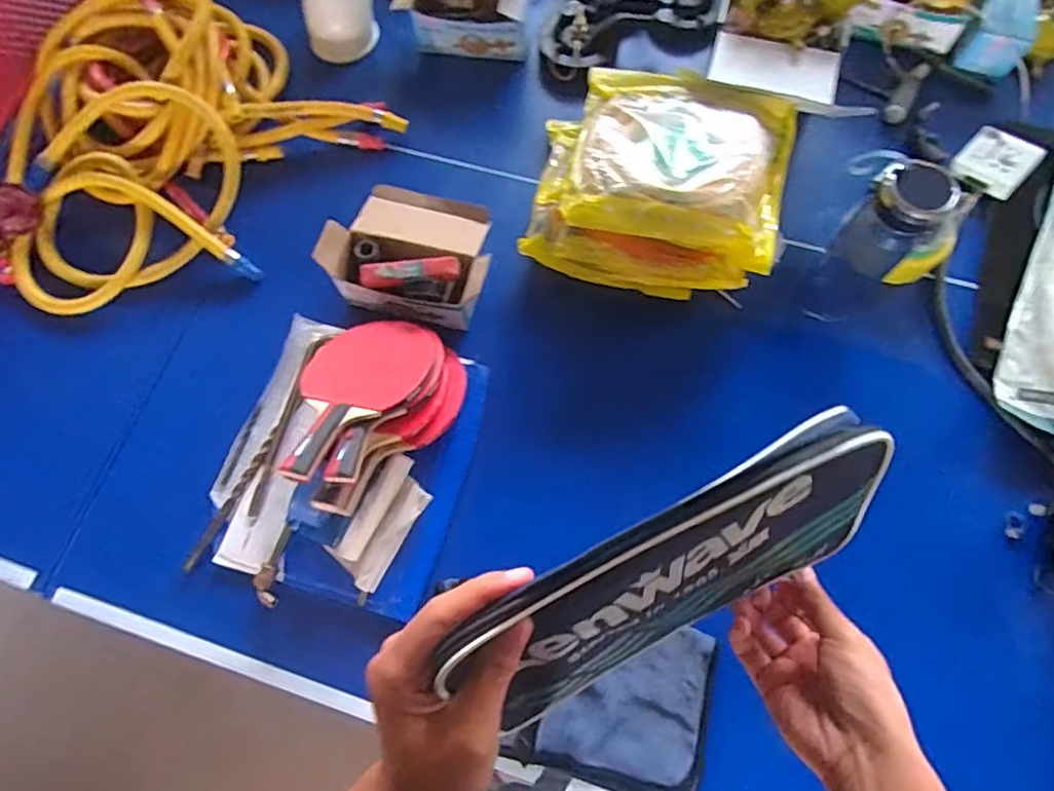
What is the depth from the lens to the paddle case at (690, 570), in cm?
35.4
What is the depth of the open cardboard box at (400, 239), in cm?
81.0
